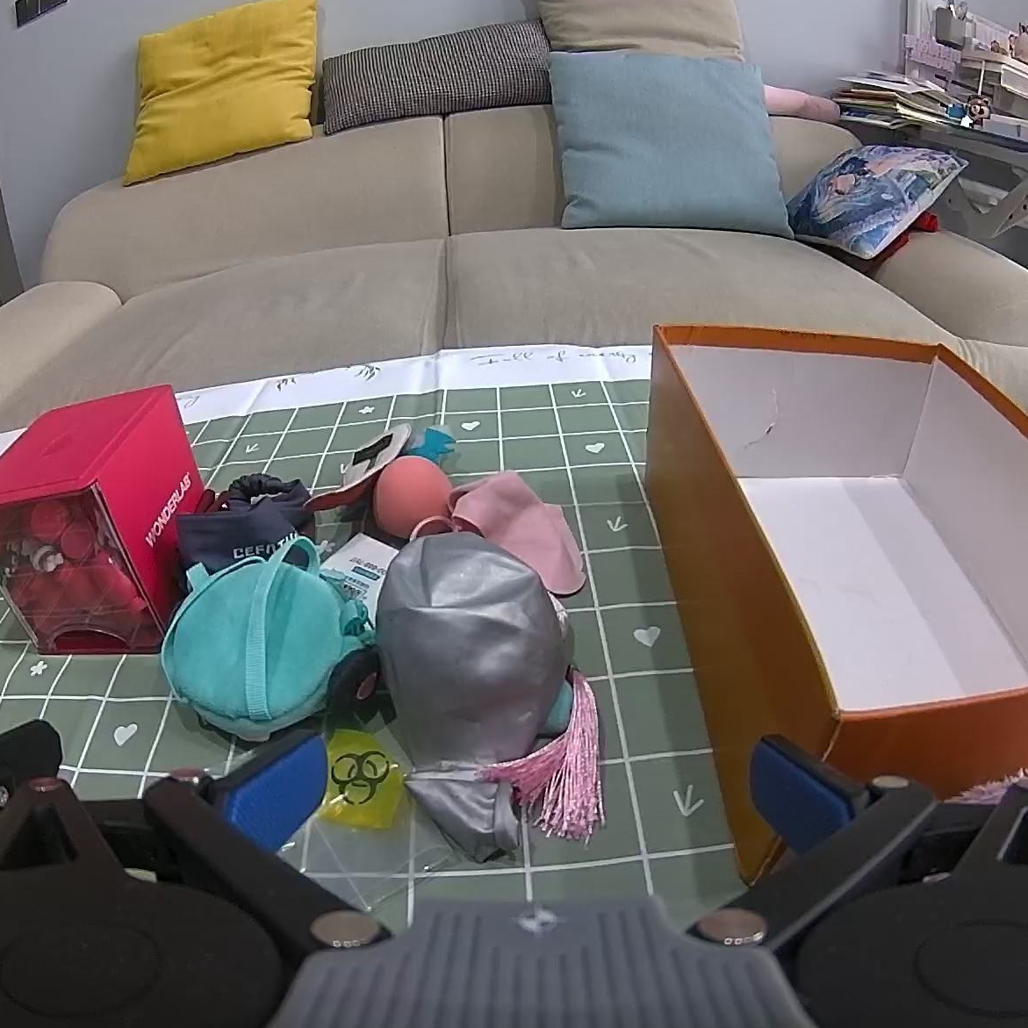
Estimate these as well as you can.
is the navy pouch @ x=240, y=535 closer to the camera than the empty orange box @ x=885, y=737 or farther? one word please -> farther
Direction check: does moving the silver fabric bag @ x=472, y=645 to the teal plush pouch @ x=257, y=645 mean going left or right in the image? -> left
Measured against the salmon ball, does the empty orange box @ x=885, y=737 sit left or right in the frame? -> right
